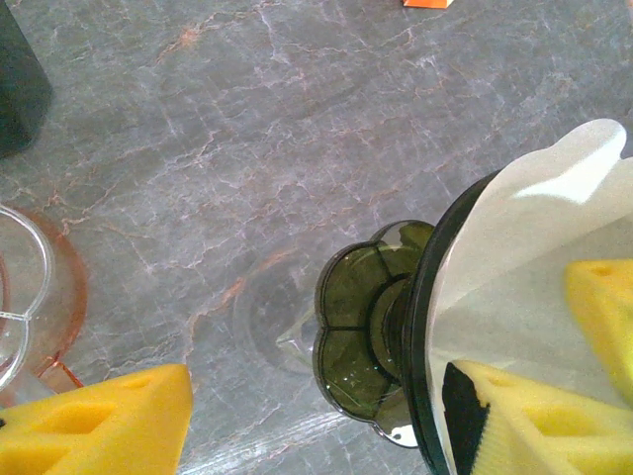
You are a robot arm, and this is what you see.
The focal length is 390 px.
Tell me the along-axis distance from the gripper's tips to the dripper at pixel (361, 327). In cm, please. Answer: around 5.9cm
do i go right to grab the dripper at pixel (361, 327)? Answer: yep
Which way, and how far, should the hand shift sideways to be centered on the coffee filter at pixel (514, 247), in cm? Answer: 6.2cm right
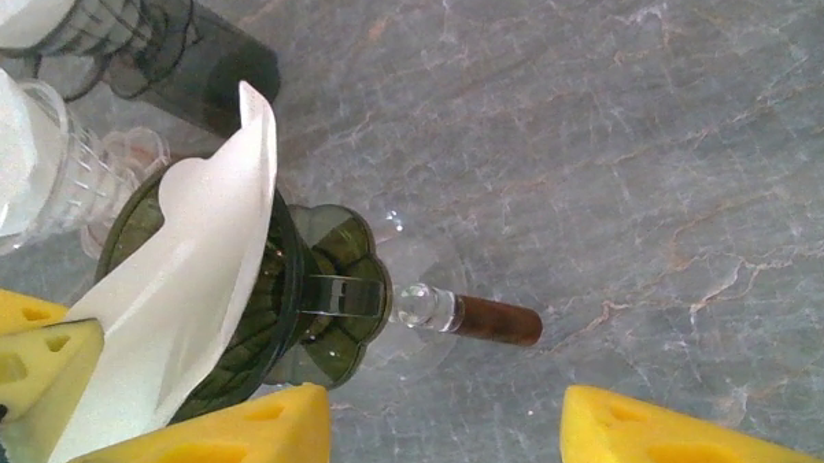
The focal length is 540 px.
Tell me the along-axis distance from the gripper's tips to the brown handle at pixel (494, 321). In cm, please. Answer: around 15.6cm
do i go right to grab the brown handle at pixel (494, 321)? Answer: yep
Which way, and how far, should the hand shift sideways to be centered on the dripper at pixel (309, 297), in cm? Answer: 5.0cm left
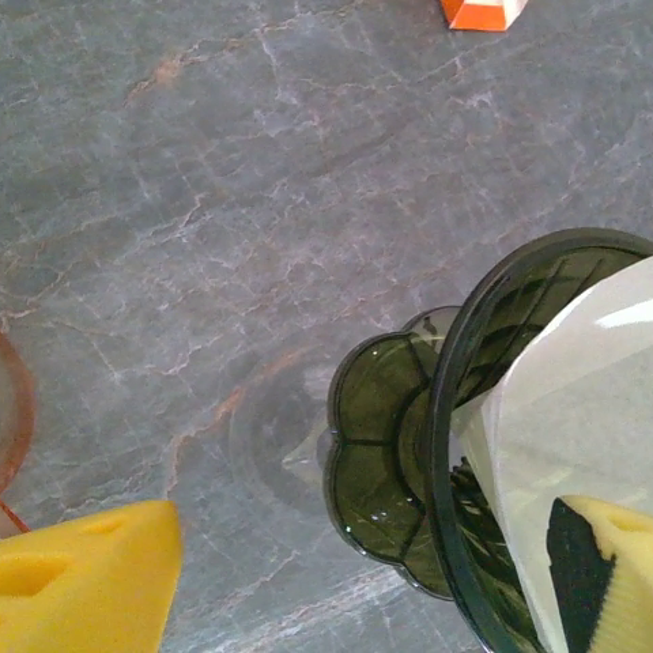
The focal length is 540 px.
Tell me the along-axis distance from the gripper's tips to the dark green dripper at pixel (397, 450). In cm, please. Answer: around 6.9cm
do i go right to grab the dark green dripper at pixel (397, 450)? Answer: yep
